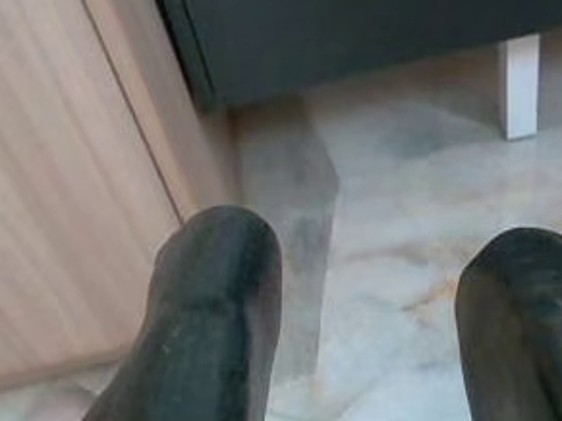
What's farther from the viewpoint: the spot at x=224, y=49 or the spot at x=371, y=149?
The spot at x=371, y=149, it's more distant.
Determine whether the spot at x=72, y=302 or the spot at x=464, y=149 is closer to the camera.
I'd say the spot at x=72, y=302.
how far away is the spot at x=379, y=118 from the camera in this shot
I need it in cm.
It's roughly 104.8 cm from the lens.
